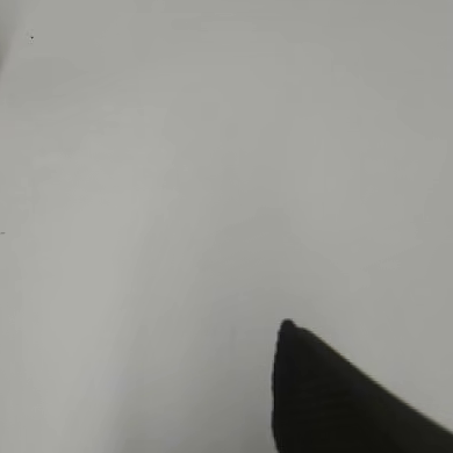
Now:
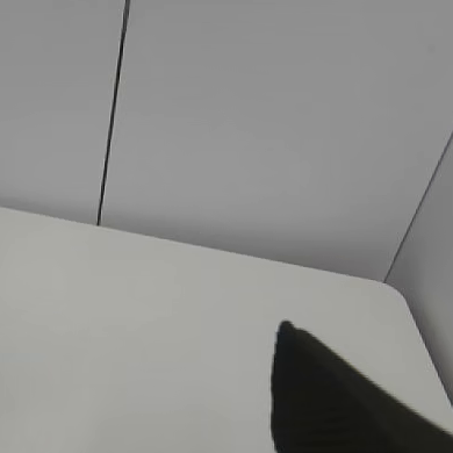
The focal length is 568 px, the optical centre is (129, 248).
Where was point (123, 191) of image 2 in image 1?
out of view
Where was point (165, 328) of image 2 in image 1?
[224, 14]
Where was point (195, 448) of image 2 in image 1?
[264, 120]
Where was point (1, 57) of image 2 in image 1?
out of view
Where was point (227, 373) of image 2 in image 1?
[294, 49]
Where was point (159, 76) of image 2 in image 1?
out of view
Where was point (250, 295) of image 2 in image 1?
out of view
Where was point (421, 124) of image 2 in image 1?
out of view
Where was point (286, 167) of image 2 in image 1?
out of view
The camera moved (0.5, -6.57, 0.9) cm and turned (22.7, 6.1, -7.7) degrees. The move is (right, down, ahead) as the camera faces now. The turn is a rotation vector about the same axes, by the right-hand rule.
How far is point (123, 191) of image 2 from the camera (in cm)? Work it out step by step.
Same point in image 1: out of view, so can't triangulate
Estimated depth ~ 72.2 cm
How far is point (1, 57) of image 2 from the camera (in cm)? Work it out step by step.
Same point in image 1: out of view, so can't triangulate
Estimated depth ~ 64.9 cm
